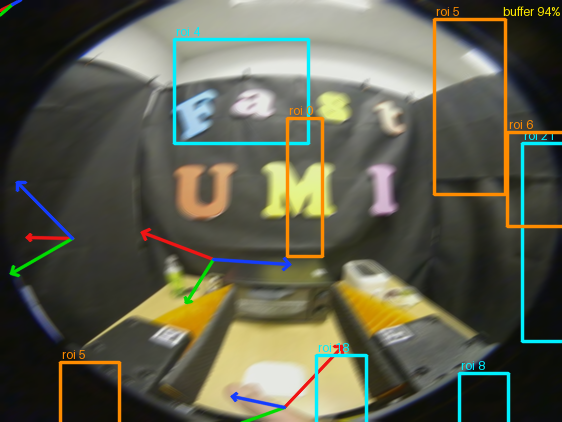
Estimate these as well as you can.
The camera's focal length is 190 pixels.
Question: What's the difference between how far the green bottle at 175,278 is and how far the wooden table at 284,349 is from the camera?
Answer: Depth difference is 214 millimetres.

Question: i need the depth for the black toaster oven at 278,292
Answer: Looks like 474 millimetres.

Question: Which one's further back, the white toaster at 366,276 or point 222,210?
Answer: The more distant is point 222,210.

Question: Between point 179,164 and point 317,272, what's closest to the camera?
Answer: That would be point 317,272.

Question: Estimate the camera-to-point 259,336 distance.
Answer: I'd say 445 millimetres.

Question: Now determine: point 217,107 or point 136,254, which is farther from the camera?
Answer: That's point 217,107.

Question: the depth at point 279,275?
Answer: Around 538 millimetres.

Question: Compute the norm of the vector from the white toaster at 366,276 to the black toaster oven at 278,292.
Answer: ~302 millimetres

